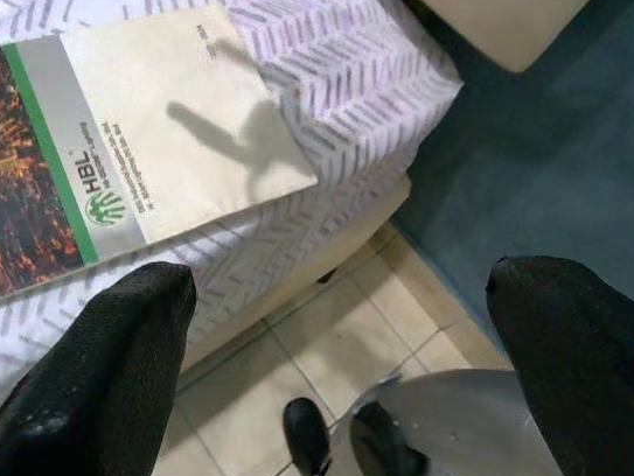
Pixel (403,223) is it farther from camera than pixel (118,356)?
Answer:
Yes.
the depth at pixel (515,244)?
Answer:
705 mm.
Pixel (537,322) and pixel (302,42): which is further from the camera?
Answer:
Pixel (302,42).
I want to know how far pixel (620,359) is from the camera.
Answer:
64 mm.
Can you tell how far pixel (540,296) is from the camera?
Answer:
83 mm.
